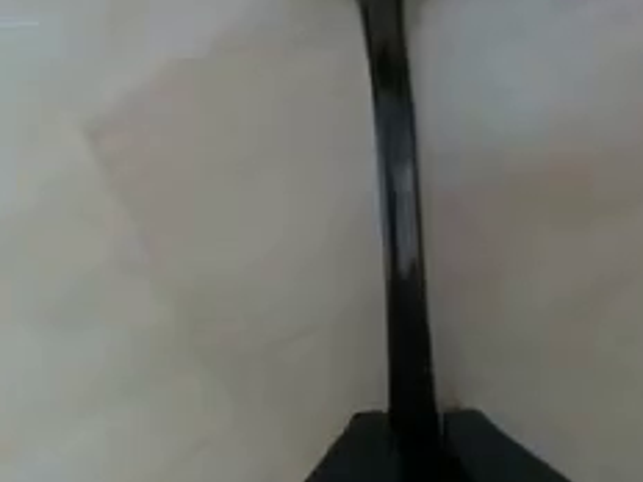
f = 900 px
distance from camera to the surface at <469, 311>?
I'd estimate 11.1cm.
distance camera the surface at <18, 325>
It's 12.4cm away.
What's the camera depth reading for the spoon at <386, 153>?
It's roughly 11.1cm from the lens.
how far away is the surface at <242, 278> from the camera in this shot
The depth is 11.7cm.
dist the spoon at <386, 153> to the surface at <54, 339>?
It's about 5.2cm.
